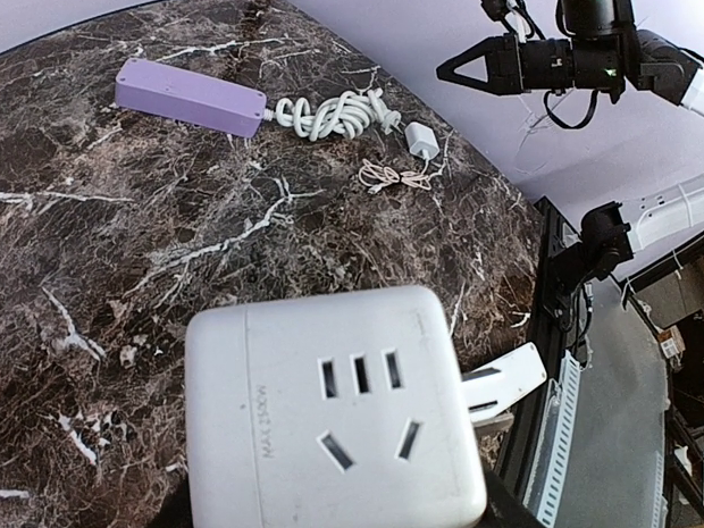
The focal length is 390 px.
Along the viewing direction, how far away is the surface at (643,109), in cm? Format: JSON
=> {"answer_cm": 53.7}
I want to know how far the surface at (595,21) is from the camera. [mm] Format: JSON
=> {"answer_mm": 272}
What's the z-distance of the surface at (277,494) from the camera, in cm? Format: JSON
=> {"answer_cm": 6.0}
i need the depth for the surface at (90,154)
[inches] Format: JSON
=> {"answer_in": 11.2}
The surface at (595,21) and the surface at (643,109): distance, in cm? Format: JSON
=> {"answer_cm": 40.3}
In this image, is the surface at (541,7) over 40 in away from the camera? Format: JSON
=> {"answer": false}
